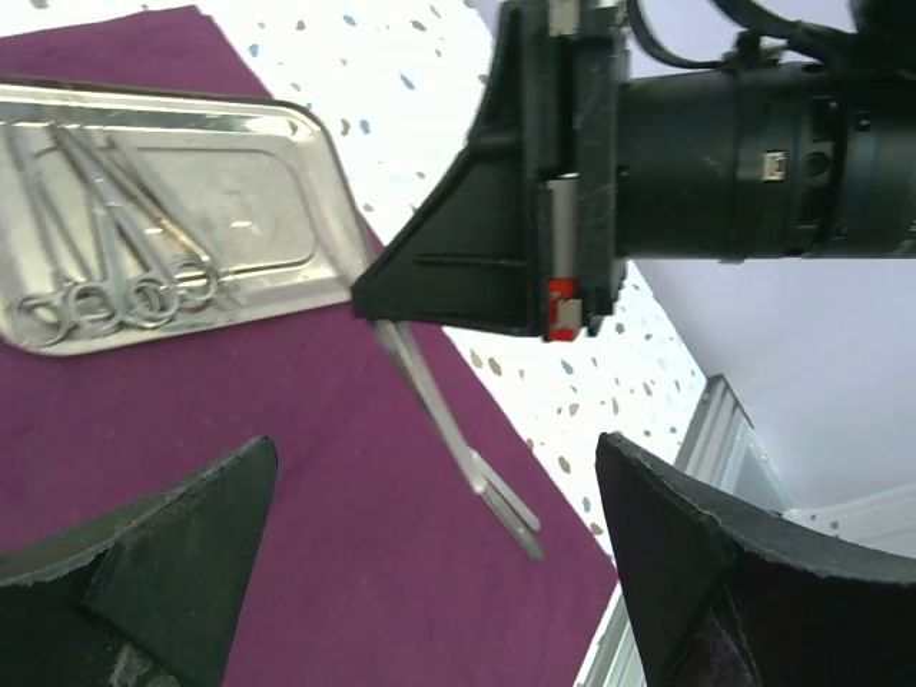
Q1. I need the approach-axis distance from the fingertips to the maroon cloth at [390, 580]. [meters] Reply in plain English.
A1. The axial distance from the jaws to the maroon cloth at [390, 580] is 0.056 m.

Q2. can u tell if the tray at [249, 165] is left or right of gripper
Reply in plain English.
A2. Relative to my fingers, the tray at [249, 165] is on my left.

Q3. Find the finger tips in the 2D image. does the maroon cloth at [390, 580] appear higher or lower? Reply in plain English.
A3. In the 2D image, the maroon cloth at [390, 580] appears lower than the finger tips.

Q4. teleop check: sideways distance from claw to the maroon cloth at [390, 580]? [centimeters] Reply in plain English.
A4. Relative to the jaws, the side-to-side position of the maroon cloth at [390, 580] is 4.5 cm left.

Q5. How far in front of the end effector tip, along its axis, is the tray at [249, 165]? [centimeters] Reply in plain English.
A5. The forward offset of the tray at [249, 165] from the gripper's fingertips along the gripper's pointing direction is 29.0 cm.

